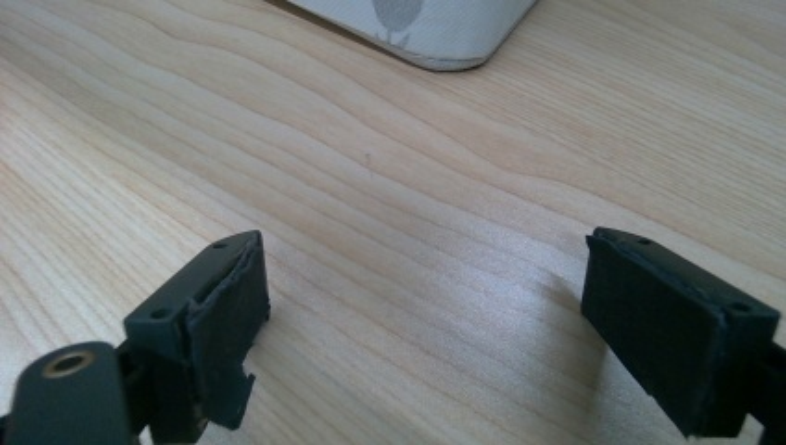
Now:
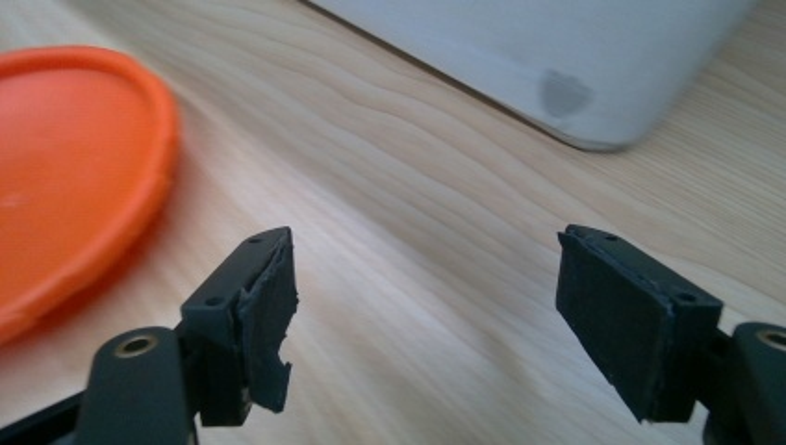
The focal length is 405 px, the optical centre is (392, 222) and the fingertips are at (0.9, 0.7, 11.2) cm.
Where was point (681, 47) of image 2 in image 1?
out of view
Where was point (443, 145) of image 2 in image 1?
[276, 76]
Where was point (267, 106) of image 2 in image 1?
[61, 46]
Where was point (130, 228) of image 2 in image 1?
out of view
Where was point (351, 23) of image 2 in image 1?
out of view
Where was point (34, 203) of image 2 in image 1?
out of view
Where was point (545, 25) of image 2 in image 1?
out of view
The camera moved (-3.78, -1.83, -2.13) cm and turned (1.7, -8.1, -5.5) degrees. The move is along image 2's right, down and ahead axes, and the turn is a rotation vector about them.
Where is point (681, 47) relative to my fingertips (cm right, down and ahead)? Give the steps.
Same point in image 1: out of view, so can't triangulate
Estimated depth ≈ 12.0 cm
Right of the camera ≈ 8.7 cm
Down from the camera ≈ -5.3 cm
Offset = (right, down, depth) - fingertips = (8.7, -5.3, 12.0) - (0.9, 0.7, 11.2) = (7.8, -6.0, 0.8) cm
Between the fingers? no
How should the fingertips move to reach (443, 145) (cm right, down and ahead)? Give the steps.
Same point in image 1: (276, 76)
Lens distortion: small
With the camera's turn undone = (276, 76) rotated by (-1.7, 8.1, 5.5) degrees = (350, 86)
Shift in x = 350 - 443 = -93 px
Pixels from centre = 350 - 392 = -42 px
Depth = (focal length · move right - pixels from centre · move ahead) / shift = (405 · (-3.78) - (-42) · (-2.13)) / (-93) = (-1530.9 - 89.46) / (-93) = -1620.36 / (-93) = 17.4 cm
Right of the camera = (x - centre x) · depth / focal length = (443 - 392) · 17.4 / 405 = 2.2 cm
Down from the camera = (y - centre y) · depth / focal length = (145 - 222) · 17.4 / 405 = -3.3 cm
Offset = (right, down, depth) - fingertips = (2.2, -3.3, 17.4) - (0.9, 0.7, 11.2) = (1.3, -4.0, 6.2) cm
Between the fingers? no
